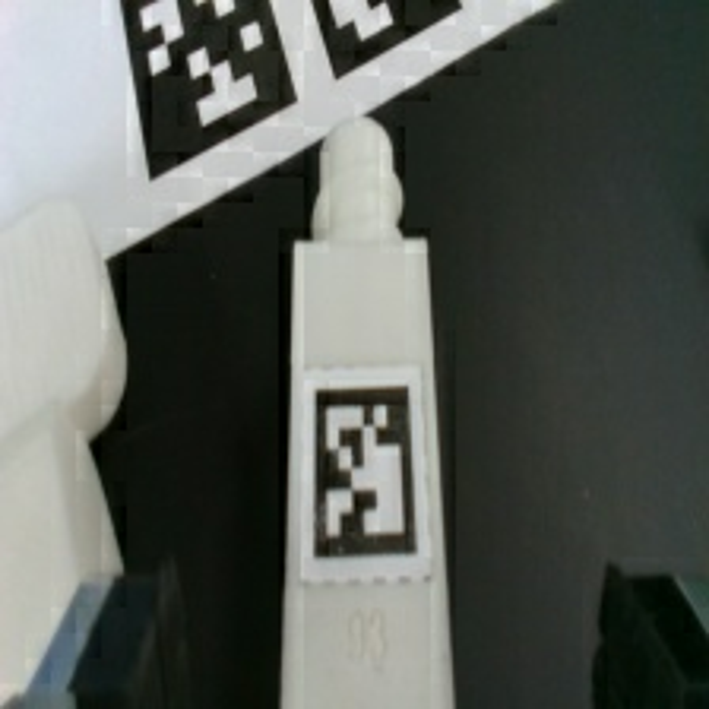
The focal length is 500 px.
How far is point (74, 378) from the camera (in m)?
0.12
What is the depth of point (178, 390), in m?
0.14
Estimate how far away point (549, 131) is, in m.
0.16
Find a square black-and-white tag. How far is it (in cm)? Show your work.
Position in the image: (362, 473)
Endpoints: (302, 474), (425, 474)
Size in pixels = 425 - 302 = 123 px
True size ≈ 2.5 cm
Distance from the camera = focal length * true size / size in pixels = 500 * 2.5 / 123 = 10.2 cm
